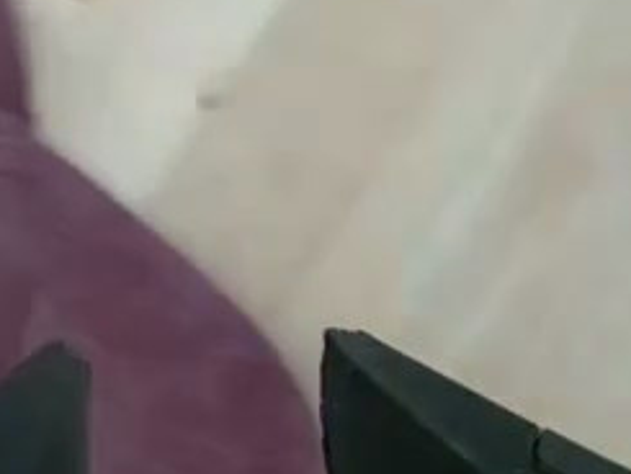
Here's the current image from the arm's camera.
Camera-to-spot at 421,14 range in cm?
24.1 centimeters, roughly.
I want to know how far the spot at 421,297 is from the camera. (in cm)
I'd say 23.0 centimeters.
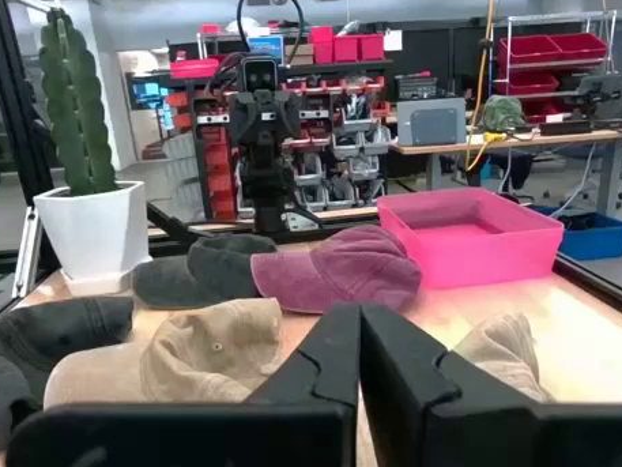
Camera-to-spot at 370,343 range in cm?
8.6 centimeters, roughly.
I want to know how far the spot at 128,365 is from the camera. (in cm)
I'd say 35.8 centimeters.
